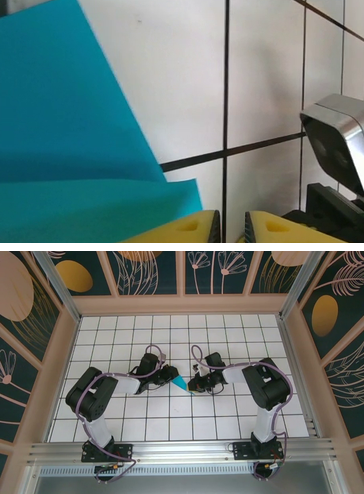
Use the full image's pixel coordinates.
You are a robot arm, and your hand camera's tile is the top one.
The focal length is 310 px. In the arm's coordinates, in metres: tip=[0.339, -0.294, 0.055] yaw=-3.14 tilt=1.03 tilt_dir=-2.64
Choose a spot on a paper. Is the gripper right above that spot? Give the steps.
Paper: at (55, 156)
Going straight down, the gripper lands at: (144, 200)
Error right in the image ≈ -0.029 m
Error up in the image ≈ 0.021 m
Image right, in the arm's axes = (cos(yaw), sin(yaw)) = (cos(-3.14), sin(-3.14)) = (-1.000, -0.002)
Image up, in the arm's axes = (-sin(yaw), cos(yaw)) = (0.002, -1.000)
Move = error right * image right + error up * image up = -0.029 * (-1.000, -0.002) + 0.021 * (0.002, -1.000) = (0.029, -0.021) m
Target = tip + move = (0.339, -0.294) + (0.029, -0.021) = (0.368, -0.315) m
Length of the move = sqrt(0.029^2 + (-0.021)^2) = 0.036 m
Lined up (within 0.02 m)? 0.036 >= 0.02, so no
